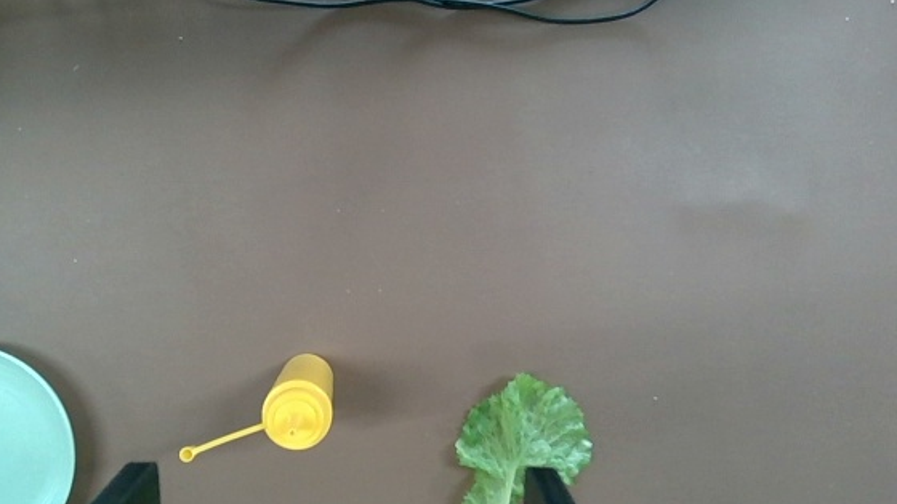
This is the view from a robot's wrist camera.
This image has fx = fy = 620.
- If a visual-servo error is the yellow squeeze bottle @ (297, 416)'s pixel position minus the lettuce leaf @ (529, 424)'s, does the x part of that error point left or right?
A. right
B. left
- B
- If the camera turned away from the yellow squeeze bottle @ (297, 416) by mistake, from which edge of the view would the yellow squeeze bottle @ (297, 416) leave, left or right?
A. right
B. left
- B
